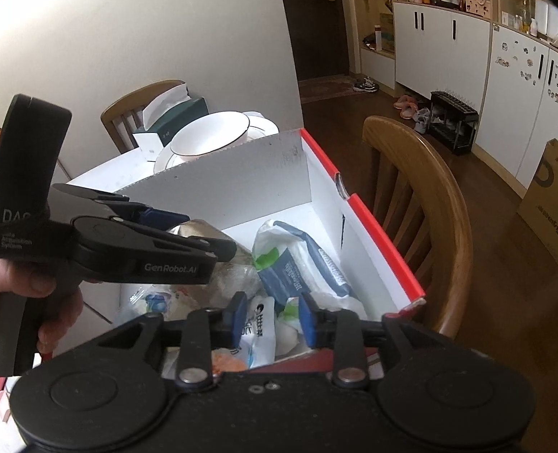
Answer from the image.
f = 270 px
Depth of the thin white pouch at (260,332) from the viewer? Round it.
8 in
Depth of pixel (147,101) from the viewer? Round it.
39 in
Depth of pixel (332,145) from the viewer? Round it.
70 in
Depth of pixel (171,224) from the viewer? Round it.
9 in
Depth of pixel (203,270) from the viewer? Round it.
6 in
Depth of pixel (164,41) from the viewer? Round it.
34 in
